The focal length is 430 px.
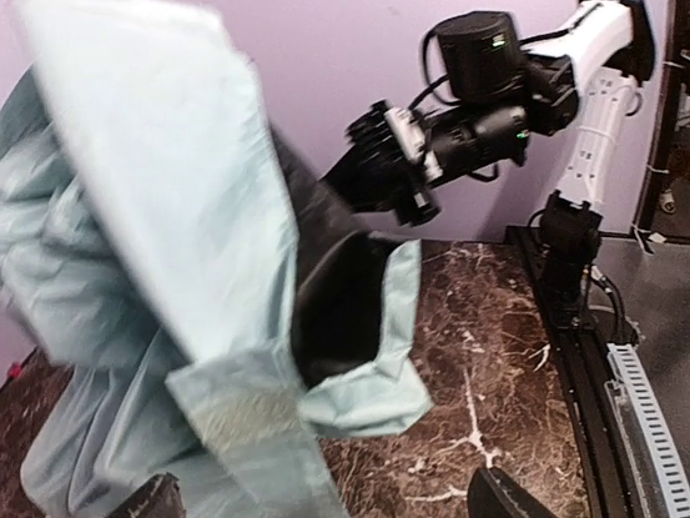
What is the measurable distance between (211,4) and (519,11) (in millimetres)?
543

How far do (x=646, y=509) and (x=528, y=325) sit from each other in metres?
0.295

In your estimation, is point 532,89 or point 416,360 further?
point 416,360

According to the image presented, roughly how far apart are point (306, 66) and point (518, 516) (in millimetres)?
757

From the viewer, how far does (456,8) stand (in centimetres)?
61.9

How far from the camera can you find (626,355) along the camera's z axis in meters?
0.474

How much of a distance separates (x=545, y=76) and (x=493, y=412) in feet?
1.107

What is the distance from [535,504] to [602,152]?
542 millimetres

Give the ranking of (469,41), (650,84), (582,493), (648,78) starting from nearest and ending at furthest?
(469,41) < (582,493) < (648,78) < (650,84)

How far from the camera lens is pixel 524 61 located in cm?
31.6

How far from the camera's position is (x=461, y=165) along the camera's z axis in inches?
13.03

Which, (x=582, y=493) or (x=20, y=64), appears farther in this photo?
(x=20, y=64)

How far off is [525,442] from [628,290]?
1.226ft

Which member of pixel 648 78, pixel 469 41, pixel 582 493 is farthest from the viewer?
pixel 648 78

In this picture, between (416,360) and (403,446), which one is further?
(416,360)

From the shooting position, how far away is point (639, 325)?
1.711 feet

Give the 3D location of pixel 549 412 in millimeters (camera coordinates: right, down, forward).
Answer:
(227, 166, 414)

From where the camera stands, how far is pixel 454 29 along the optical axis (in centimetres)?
28.5

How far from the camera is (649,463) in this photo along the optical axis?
0.333m

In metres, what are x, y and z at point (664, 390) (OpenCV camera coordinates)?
(0.400, 0.157, 0.413)

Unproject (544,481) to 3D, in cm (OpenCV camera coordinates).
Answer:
(19.4, 20.9, 34.2)

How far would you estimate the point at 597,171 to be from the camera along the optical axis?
0.486 metres

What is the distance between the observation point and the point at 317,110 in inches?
29.45
